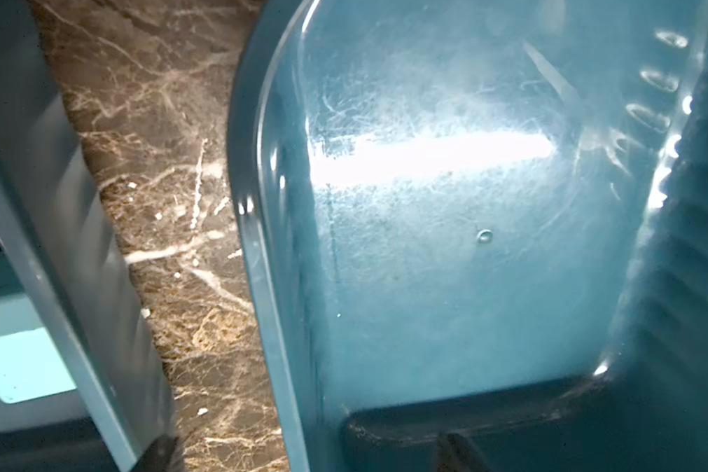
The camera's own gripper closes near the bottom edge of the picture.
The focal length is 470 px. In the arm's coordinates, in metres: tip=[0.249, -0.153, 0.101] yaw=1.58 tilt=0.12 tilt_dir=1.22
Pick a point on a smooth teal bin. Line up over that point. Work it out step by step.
Smooth teal bin: pixel (610, 116)
Going straight down, the gripper lands at: (295, 369)
Error right in the picture ≈ 0.115 m
Error up in the picture ≈ 0.032 m
Picture right, in the arm's axes = (cos(yaw), sin(yaw)) = (cos(1.58), sin(1.58)) = (-0.009, 1.000)
Picture up, in the arm's axes = (-sin(yaw), cos(yaw)) = (-1.000, -0.009)
Move = error right × picture right + error up × picture up = 0.115 × (-0.009, 1.000) + 0.032 × (-1.000, -0.009) = (-0.033, 0.115) m
New position = tip + move = (0.249, -0.153) + (-0.033, 0.115) = (0.216, -0.038) m
Distance to move = √((-0.033)² + 0.115²) = 0.120 m
Lined up to begin with (within 0.02 m)? 0.120 ≥ 0.02, so no
